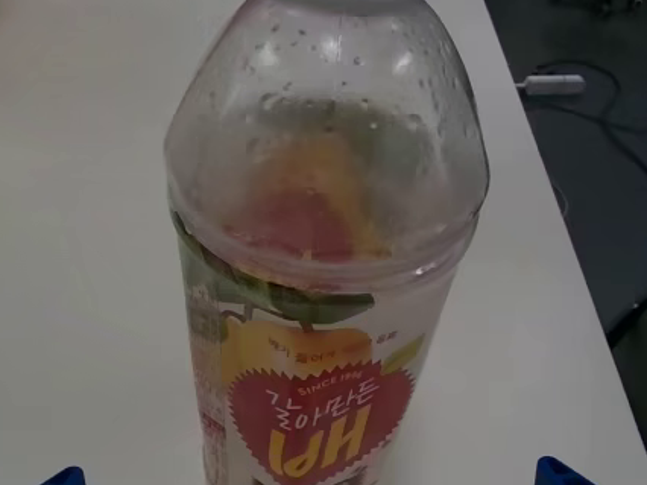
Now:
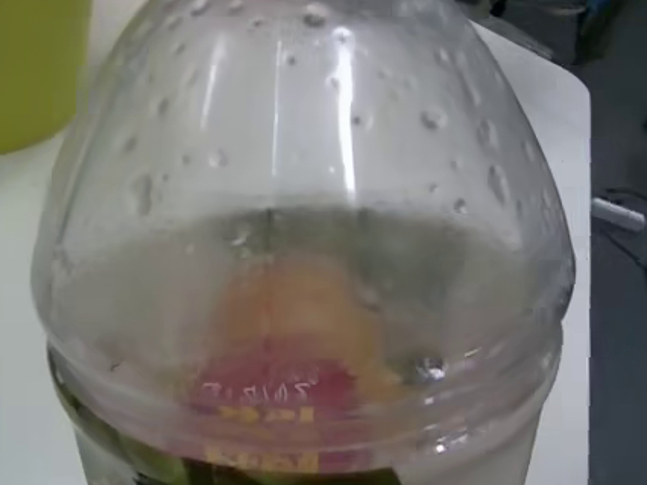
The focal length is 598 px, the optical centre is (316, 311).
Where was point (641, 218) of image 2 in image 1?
[578, 78]
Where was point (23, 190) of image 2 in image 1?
out of view
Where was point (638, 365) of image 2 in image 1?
[626, 209]
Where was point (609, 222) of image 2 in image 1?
[549, 94]
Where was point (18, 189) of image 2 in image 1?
out of view
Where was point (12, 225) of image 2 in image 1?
out of view
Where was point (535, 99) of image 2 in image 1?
out of view
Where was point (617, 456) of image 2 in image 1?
[637, 296]
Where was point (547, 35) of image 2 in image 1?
out of view
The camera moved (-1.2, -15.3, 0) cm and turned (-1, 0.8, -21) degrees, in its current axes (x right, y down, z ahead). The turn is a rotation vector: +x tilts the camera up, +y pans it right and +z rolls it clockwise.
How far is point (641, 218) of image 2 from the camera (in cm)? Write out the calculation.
In image 1: (578, 78)
Lens distortion: small
With the camera's turn undone = (578, 78) rotated by (1, -0.8, 21) degrees = (637, 176)
Shift in y = 176 - 218 = -42 px
Pixels from centre = 176 - 311 = -135 px
Depth = (focal length · move down - pixels from centre · move ahead) / shift = (598 · (-15.3) - (-135) · 0) / (-42) = (-9149.4 - 0) / (-42) = -9149.4 / (-42) = 217.8 cm
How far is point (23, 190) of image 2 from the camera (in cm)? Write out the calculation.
In image 1: out of view, so can't triangulate
Depth ≈ 37.8 cm
